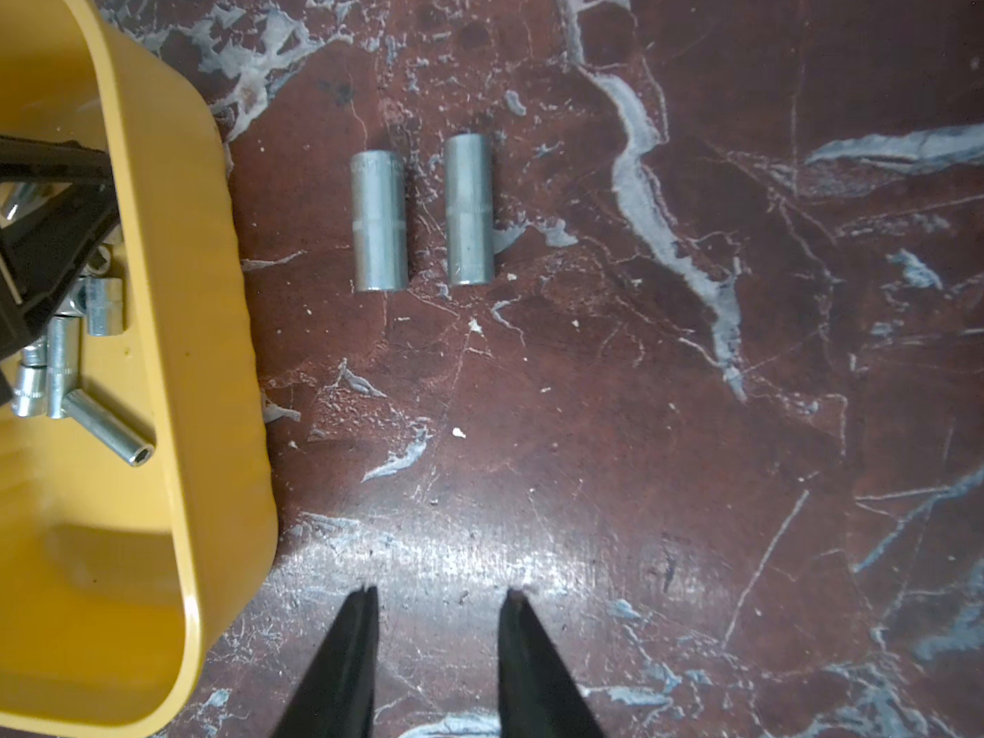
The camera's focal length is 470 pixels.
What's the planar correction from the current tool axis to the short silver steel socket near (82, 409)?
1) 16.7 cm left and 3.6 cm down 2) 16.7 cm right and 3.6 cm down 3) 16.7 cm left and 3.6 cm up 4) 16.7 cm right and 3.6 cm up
1) 16.7 cm left and 3.6 cm down
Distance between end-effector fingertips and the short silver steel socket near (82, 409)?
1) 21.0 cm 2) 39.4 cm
1) 21.0 cm
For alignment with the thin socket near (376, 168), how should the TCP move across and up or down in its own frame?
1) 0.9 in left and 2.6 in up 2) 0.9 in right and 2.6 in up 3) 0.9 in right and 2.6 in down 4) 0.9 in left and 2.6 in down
1) 0.9 in left and 2.6 in up
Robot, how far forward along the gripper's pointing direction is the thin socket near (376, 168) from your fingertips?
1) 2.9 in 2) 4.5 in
2) 4.5 in
